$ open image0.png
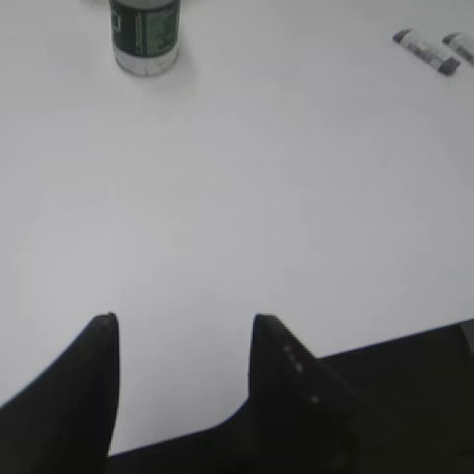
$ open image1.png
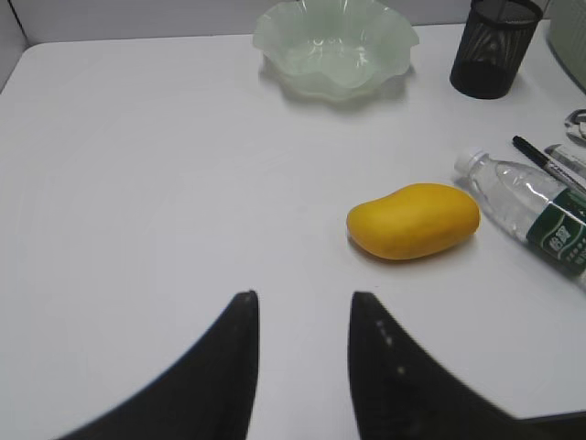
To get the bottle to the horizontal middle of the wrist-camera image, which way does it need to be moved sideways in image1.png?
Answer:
left
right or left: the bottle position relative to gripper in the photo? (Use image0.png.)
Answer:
left
